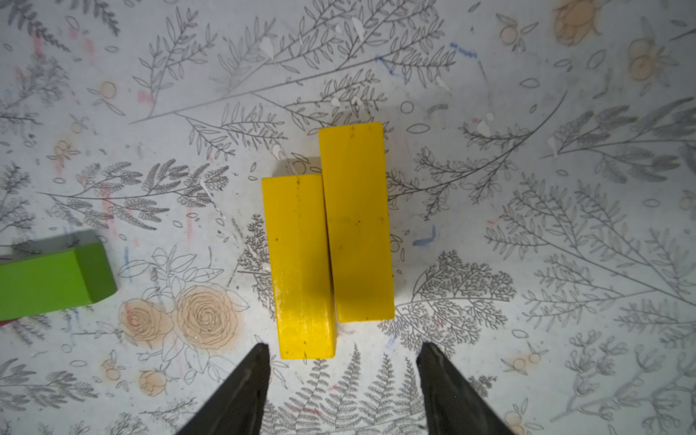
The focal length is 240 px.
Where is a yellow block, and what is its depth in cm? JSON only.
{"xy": [293, 195], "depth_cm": 11.8}
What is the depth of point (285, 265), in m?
0.123
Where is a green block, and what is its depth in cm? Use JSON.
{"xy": [66, 280], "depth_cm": 13.1}
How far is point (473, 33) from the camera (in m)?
0.116
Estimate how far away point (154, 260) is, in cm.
14.2
